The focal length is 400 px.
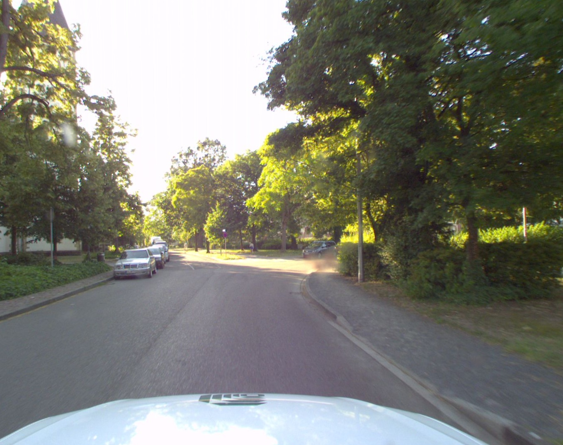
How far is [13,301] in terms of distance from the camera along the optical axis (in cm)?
1003

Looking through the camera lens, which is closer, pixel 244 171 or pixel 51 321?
pixel 51 321

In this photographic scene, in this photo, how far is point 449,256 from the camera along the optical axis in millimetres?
9792

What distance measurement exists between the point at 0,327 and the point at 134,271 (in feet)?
35.0

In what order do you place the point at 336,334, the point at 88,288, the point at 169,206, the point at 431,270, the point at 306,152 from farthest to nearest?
the point at 169,206
the point at 306,152
the point at 88,288
the point at 431,270
the point at 336,334

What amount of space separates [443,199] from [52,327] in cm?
817

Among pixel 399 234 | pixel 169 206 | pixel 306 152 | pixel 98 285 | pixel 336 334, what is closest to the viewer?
pixel 336 334

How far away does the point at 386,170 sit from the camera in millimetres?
9575

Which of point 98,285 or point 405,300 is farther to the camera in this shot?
point 98,285

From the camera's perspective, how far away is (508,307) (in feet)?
27.7

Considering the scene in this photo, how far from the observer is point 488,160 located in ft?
30.6

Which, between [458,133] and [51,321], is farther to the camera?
[458,133]

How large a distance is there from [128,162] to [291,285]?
30.2 meters

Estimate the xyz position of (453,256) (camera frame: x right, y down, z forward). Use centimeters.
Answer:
(379, 78, 973)

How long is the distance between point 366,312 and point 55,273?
39.7ft

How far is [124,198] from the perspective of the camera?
39418 millimetres

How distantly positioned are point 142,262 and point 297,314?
11.7m

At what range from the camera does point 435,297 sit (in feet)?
30.5

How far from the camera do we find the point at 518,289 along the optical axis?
30.7ft

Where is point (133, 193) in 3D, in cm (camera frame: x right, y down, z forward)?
(-1595, -306, 4114)

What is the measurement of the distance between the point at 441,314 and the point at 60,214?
2140cm

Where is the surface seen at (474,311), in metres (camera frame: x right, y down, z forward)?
(3.51, 1.65, 8.01)

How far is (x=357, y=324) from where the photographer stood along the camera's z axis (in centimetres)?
767
